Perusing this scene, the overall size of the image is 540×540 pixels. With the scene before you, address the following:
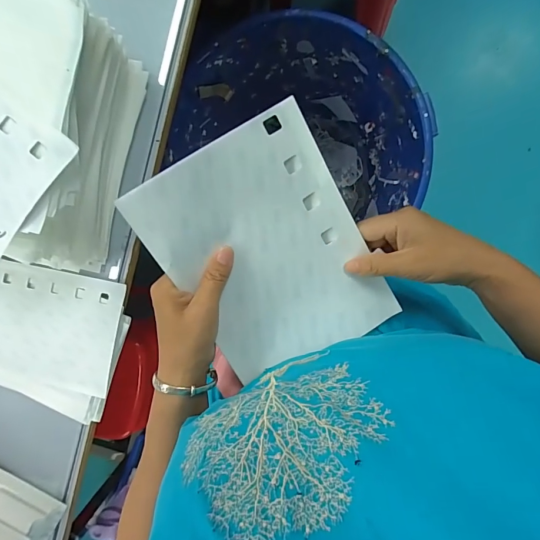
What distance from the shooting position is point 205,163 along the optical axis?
0.972 feet

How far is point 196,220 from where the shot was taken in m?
0.305

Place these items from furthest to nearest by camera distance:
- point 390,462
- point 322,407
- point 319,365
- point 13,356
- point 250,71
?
point 250,71 → point 13,356 → point 319,365 → point 322,407 → point 390,462

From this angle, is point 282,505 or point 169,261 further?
point 169,261

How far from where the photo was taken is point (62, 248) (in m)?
0.427

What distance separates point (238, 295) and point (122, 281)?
0.267m

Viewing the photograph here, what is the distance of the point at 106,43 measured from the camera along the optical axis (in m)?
0.405

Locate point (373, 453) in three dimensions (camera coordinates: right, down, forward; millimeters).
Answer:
(58, 103, 202)

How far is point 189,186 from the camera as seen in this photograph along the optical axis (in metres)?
0.296

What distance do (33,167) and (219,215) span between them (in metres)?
0.189

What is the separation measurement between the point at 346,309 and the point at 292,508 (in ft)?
0.631

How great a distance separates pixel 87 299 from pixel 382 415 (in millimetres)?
450

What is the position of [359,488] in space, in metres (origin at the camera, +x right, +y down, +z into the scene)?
(0.048, 0.118, 0.194)

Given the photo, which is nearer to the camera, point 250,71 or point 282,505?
point 282,505

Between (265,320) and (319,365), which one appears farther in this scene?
(265,320)

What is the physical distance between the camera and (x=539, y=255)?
4.581ft

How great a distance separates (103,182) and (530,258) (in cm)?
158.3

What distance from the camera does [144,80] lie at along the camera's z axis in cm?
49.6

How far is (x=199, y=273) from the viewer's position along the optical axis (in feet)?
1.027

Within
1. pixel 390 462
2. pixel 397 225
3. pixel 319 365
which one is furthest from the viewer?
pixel 397 225

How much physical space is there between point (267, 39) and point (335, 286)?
60.3cm

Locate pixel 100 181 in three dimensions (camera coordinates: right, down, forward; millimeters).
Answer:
(-221, -116, 470)

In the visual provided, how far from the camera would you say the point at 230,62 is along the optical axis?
74.0 centimetres
